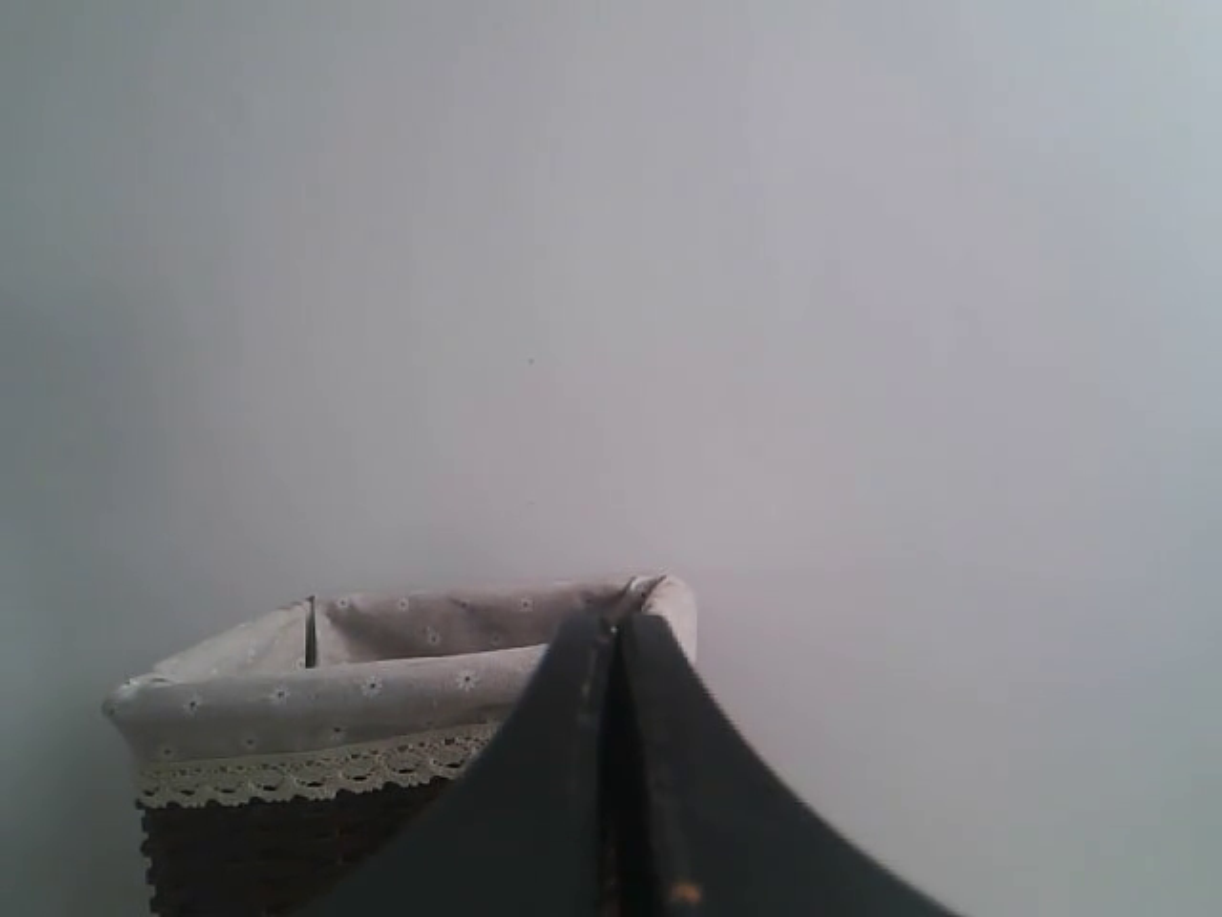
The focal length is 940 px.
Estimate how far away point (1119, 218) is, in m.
0.62
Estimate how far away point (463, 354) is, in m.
0.64
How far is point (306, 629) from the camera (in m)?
0.64
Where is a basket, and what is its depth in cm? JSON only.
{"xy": [291, 740], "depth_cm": 46.5}
